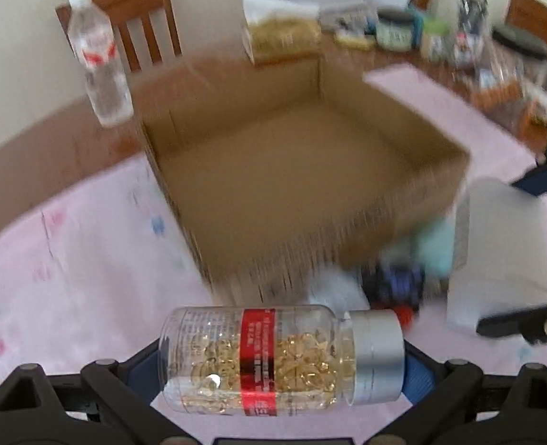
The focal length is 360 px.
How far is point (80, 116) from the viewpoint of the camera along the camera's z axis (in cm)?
54.1

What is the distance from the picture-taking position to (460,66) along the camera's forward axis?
555 millimetres

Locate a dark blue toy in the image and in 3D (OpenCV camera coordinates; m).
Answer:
(396, 280), at (0.089, 0.041, 0.245)

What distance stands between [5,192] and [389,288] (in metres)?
0.547

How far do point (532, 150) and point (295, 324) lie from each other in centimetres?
47.8

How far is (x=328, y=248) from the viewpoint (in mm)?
251

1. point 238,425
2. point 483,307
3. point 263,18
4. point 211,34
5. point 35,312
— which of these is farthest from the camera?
point 211,34

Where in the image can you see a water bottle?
(101, 65)

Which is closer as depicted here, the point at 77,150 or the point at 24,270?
the point at 24,270

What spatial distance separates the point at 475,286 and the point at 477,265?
0.035 feet

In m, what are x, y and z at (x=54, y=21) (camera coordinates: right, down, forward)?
(-0.738, -0.702, 0.890)

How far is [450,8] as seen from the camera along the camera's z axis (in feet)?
3.532

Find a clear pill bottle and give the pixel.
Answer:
(253, 357)

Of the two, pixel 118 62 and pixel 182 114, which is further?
pixel 118 62

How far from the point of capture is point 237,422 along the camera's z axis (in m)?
0.227

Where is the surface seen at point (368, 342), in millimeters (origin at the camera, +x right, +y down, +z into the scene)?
(33, 42, 117)

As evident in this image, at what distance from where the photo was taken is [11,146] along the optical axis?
52.6cm

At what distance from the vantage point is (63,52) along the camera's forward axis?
98.3cm

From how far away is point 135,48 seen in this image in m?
1.093

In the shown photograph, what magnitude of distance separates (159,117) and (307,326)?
0.325 metres
